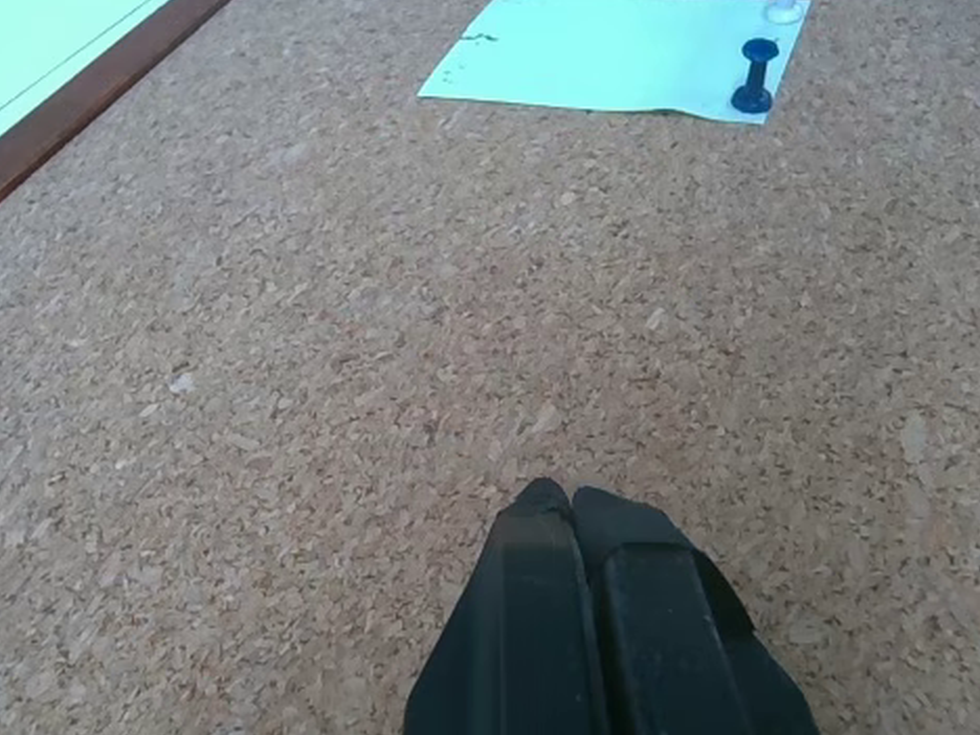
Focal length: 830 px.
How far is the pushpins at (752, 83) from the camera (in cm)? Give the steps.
Physical size: about 1.4 cm
Edges: (749, 112), (759, 38)
Size in pixels = sqrt((759 - 749)^2 + (112 - 38)^2) = 75 px
Distance = focal length * physical size / size in pixels = 830 * 1.4 / 75 = 15.5 cm
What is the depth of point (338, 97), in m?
0.188
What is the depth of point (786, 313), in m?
0.126
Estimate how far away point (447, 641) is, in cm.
7.8
